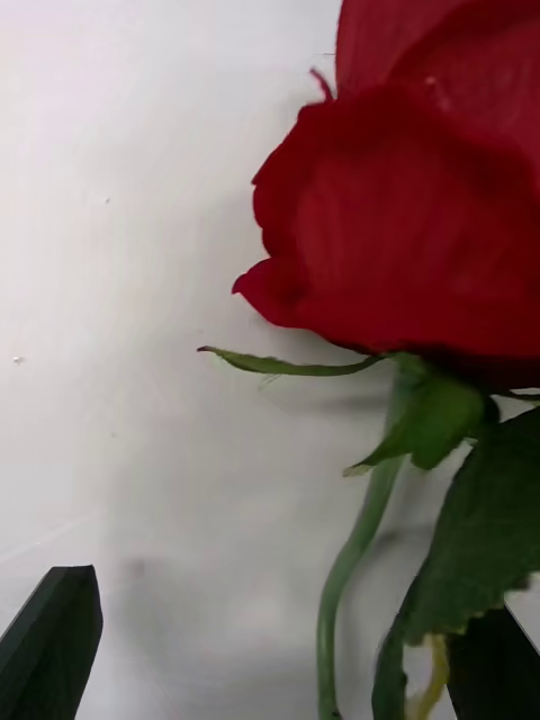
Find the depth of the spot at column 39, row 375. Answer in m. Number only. 0.122
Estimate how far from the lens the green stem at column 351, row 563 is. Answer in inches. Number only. 4.6
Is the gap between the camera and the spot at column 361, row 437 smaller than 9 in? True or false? True.
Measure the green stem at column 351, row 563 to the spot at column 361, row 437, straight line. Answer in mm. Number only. 33
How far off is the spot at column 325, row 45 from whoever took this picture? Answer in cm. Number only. 12.3
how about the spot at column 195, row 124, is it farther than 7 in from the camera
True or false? False.
